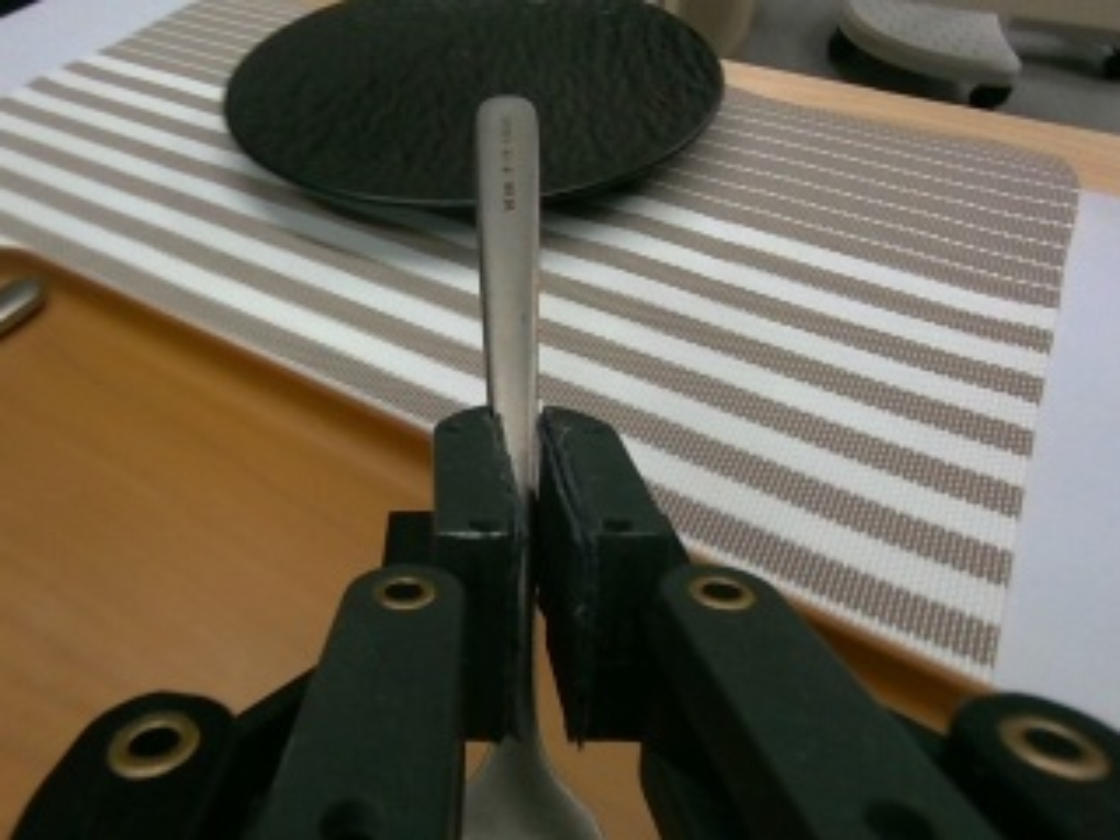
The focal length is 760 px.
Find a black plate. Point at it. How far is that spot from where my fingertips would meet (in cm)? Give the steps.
Where the fingertips would meet: pixel (513, 463), depth ≈ 11.2 cm
Black plate: pixel (358, 89), depth ≈ 34.2 cm
Ahead = object depth - fingertip depth = 34.2 - 11.2 = 23.0 cm
Right of the fingertips ≈ -5.1 cm
Down from the fingertips ≈ -15.5 cm
Straight-line distance = sqrt(ahead^2 + right^2 + down^2) = sqrt(23.0^2 + (-5.1)^2 + (-15.5)^2) = 28.2 cm
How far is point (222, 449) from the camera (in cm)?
21.3
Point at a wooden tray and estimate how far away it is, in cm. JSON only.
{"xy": [82, 537], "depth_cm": 19.5}
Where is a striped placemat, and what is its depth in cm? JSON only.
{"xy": [803, 295], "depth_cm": 24.9}
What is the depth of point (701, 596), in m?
0.065
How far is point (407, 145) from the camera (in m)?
0.309
